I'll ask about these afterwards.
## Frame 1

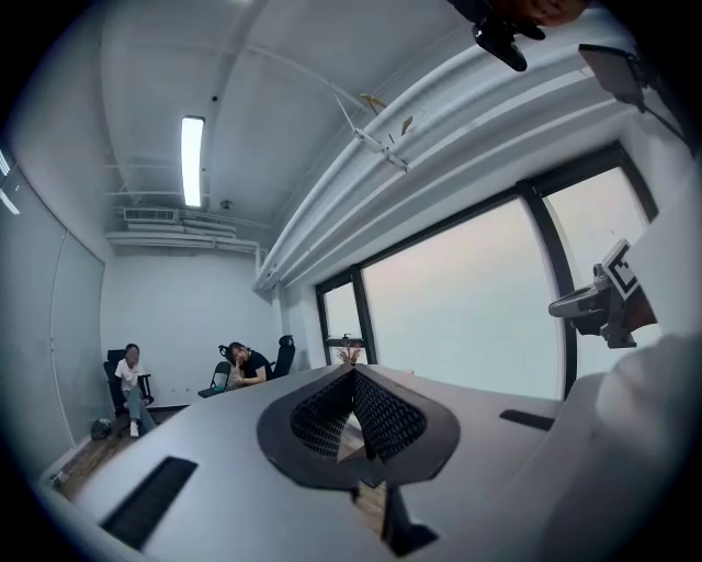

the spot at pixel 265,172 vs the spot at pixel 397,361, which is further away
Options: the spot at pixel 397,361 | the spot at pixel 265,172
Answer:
the spot at pixel 265,172
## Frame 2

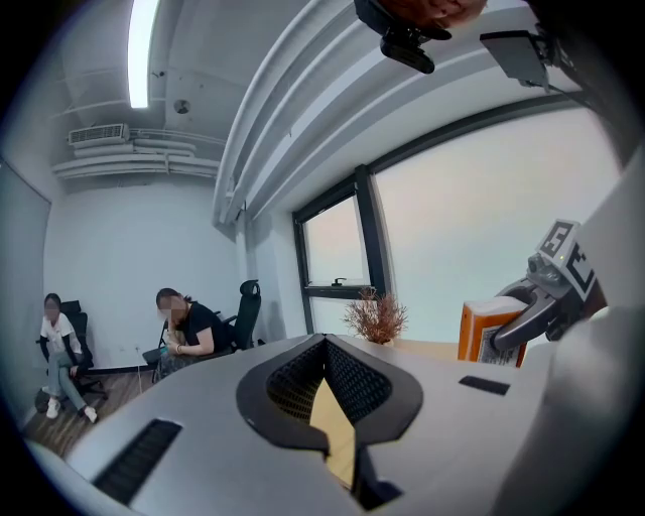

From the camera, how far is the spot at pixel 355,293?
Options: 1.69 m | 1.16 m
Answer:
1.16 m
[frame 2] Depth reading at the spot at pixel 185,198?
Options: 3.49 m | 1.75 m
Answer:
1.75 m
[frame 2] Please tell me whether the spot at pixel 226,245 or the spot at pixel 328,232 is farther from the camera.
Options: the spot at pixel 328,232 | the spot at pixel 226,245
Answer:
the spot at pixel 226,245
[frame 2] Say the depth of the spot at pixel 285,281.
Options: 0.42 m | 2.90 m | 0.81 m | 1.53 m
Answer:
1.53 m
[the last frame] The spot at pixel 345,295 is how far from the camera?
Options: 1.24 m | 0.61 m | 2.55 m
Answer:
1.24 m
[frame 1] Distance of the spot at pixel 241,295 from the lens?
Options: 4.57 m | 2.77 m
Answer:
2.77 m
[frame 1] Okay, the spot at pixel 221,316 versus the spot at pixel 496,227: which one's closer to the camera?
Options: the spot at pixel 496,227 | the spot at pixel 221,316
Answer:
the spot at pixel 496,227
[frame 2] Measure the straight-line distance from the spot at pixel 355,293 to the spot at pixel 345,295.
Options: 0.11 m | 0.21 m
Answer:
0.11 m
